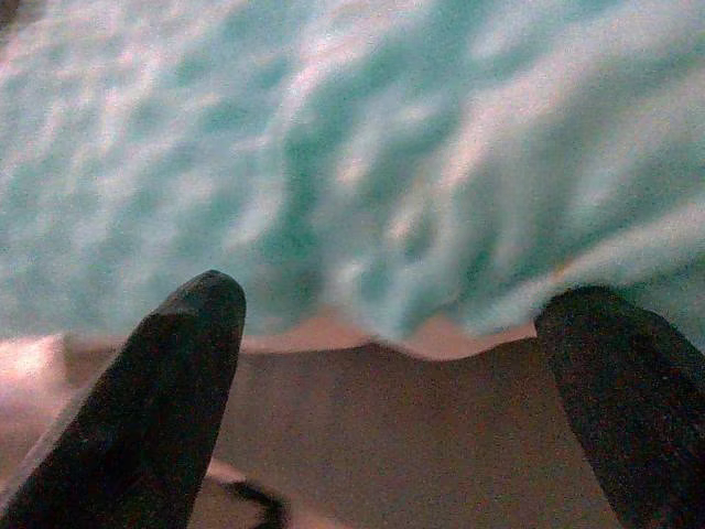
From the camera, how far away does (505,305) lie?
96 millimetres

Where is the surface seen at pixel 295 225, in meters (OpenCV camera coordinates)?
(-0.013, -0.008, 0.104)

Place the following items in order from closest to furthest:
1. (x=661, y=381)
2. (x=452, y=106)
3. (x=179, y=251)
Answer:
(x=661, y=381)
(x=452, y=106)
(x=179, y=251)

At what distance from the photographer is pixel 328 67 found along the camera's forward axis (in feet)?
0.30

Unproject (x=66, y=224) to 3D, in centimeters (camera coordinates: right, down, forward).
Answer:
(-9.7, -1.2, 15.0)

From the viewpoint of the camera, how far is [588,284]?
87 mm

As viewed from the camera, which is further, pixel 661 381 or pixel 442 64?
pixel 442 64

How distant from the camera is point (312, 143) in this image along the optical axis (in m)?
0.10

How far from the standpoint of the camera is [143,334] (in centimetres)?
7.1

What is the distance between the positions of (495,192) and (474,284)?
0.02 metres

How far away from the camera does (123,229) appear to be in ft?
0.43

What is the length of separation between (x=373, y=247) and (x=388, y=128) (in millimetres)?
26

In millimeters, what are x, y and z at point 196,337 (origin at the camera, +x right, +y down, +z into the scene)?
(-26, 13, 73)

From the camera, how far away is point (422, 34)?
8.4 cm

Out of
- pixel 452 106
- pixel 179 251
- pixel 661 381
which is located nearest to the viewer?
pixel 661 381

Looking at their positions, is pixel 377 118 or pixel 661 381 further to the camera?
pixel 377 118

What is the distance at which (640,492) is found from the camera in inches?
2.66

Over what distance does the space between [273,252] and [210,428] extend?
4.3 centimetres

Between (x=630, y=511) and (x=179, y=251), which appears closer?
(x=630, y=511)

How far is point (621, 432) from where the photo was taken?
7.3 centimetres

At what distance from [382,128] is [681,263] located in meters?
0.06

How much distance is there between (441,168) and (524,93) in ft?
0.06

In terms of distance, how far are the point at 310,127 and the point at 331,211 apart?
0.061 feet
